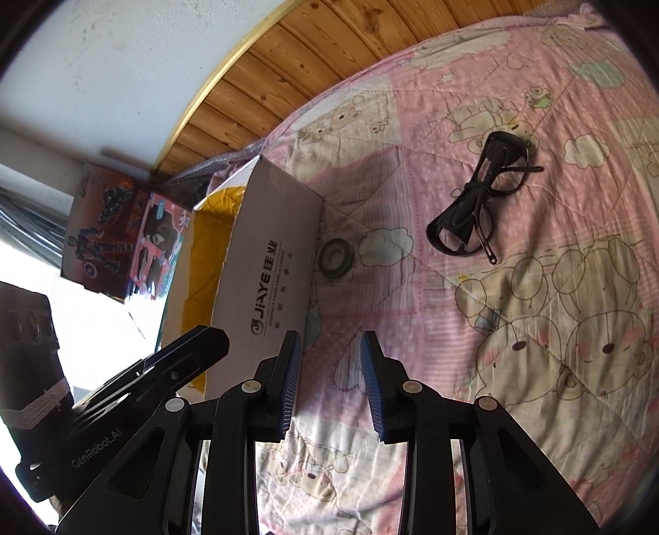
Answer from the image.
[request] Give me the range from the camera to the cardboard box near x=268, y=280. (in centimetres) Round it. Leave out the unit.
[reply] 28
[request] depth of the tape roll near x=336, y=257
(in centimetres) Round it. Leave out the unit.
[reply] 31
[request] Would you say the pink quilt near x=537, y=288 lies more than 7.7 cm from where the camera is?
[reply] yes
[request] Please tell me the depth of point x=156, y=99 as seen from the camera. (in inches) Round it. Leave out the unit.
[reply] 17
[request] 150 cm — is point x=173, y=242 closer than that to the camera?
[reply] yes
